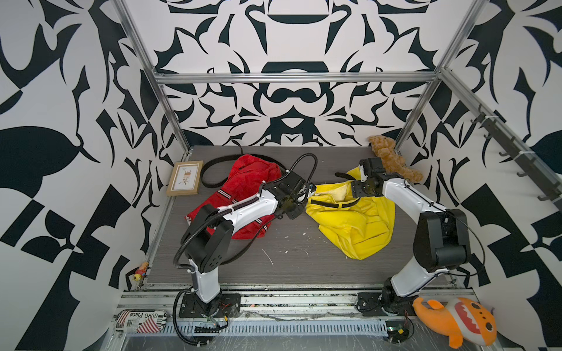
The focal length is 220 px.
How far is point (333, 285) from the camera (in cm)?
81.0
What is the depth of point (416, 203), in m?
0.539
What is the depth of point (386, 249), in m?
0.880
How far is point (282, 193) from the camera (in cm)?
65.6
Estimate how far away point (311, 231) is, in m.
0.921
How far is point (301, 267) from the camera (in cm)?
84.1
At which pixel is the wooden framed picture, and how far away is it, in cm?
(186, 177), 108.0 cm
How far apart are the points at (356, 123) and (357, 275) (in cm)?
72.6
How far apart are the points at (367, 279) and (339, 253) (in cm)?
12.9
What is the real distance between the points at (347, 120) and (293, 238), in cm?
65.8
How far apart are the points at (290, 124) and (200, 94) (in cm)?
45.1
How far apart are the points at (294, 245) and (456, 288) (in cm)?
62.9
